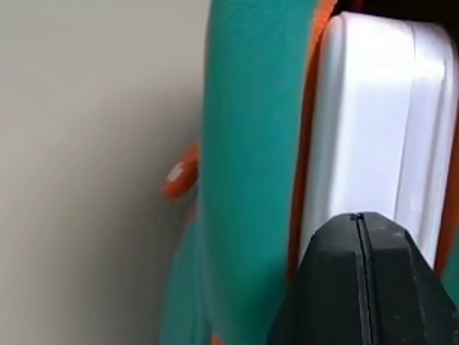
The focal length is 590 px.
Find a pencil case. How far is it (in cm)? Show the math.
Position in the image: (378, 135)
Endpoints: (312, 131), (451, 147)
Span in pixels = √((451 - 312)² + (147 - 131)²) = 140 px
Actual span ≈ 2.8 cm
Distance from the camera = focal length · actual span / span in pixels = 590 · 2.8 / 140 = 11.8 cm
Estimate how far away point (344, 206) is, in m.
0.112
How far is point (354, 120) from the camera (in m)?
0.113
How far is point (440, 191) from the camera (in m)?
0.118
